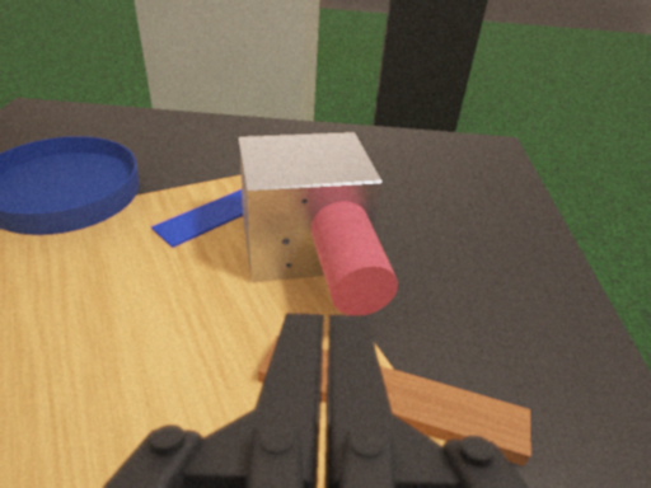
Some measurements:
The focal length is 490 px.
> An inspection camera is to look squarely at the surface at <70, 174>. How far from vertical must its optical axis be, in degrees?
0
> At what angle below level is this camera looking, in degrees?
39
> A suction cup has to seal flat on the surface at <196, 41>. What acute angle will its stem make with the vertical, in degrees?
90
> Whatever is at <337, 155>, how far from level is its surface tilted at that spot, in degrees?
0
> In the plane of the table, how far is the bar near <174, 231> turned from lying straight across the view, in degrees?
44
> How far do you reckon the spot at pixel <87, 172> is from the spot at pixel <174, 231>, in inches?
5
